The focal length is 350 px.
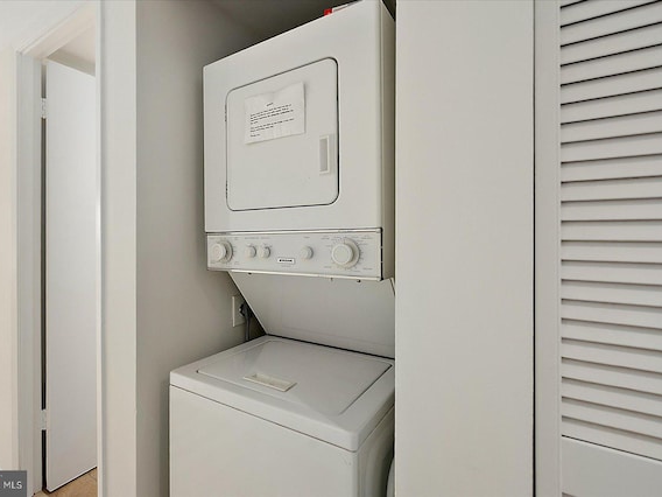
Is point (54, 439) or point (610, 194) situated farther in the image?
point (54, 439)

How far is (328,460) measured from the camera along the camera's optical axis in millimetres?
1011

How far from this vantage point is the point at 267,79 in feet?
4.29

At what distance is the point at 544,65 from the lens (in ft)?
2.32

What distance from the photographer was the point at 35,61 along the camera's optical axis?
6.72 feet

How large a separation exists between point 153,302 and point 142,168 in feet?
1.77

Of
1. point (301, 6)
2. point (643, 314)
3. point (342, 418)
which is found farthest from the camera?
point (301, 6)

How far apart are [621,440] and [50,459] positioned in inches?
114

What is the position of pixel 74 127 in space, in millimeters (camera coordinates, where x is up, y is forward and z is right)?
(787, 2242, -1681)

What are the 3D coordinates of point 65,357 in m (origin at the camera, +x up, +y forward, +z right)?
(-0.70, 2.21, -1.71)

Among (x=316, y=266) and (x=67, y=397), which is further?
(x=67, y=397)

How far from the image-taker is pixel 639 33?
64cm

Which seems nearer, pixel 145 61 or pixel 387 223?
pixel 387 223

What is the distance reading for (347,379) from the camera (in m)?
1.36

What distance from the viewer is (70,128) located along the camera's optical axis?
2.23 metres

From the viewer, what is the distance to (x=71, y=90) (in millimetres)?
2236

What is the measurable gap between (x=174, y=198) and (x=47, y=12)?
1.34 meters

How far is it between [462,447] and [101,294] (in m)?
1.46

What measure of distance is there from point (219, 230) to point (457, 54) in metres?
1.07

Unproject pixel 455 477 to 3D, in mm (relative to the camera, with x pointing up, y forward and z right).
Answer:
(-502, 781, 270)

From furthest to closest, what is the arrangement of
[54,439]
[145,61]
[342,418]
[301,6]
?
[54,439]
[301,6]
[145,61]
[342,418]

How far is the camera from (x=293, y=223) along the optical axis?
1.26m

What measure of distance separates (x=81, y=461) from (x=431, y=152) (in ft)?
9.58
